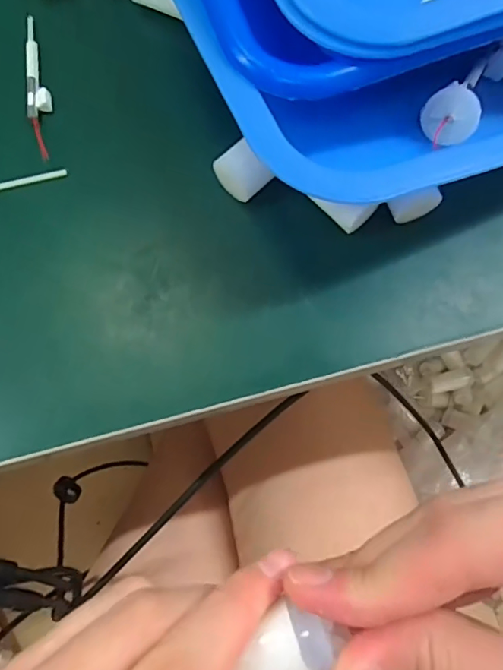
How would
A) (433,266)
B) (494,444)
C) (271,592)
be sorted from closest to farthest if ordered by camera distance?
(271,592)
(433,266)
(494,444)

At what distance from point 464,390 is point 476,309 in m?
0.367

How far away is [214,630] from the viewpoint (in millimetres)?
113

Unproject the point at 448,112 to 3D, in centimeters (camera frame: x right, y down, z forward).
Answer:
(7.6, -8.7, 19.4)

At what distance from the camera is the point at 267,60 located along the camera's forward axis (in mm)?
172

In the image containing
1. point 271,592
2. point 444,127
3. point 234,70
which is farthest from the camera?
point 444,127

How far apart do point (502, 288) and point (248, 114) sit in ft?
0.425

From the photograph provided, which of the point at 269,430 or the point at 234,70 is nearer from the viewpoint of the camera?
the point at 234,70

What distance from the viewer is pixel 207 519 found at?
361mm

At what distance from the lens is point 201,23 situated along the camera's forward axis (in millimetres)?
176

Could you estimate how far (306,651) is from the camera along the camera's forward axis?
0.383ft

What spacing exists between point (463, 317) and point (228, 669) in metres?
0.164

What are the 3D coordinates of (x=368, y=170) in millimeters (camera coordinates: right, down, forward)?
(40, -57, 174)

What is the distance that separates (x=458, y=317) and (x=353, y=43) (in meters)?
0.116

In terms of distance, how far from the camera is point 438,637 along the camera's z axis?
0.116m

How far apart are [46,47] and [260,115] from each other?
14.7 centimetres

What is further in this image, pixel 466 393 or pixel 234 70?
pixel 466 393

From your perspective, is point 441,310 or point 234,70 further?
point 441,310

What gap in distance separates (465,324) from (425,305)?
0.018 metres

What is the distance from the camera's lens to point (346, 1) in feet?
0.541

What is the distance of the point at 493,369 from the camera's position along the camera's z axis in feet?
1.753

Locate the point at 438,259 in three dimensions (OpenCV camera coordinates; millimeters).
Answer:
(81, -33, 217)

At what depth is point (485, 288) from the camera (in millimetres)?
214
